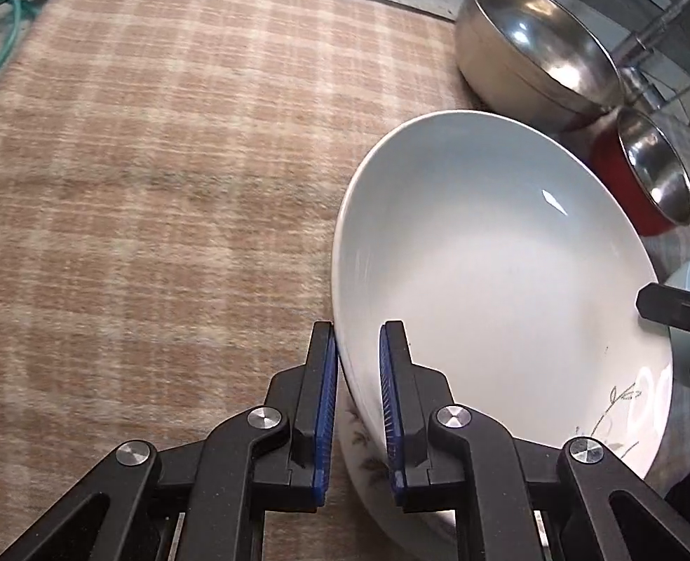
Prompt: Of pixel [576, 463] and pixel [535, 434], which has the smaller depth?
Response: pixel [576, 463]

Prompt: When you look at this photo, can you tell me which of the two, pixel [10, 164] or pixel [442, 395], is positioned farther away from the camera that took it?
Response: pixel [10, 164]

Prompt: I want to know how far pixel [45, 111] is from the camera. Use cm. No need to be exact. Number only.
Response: 18

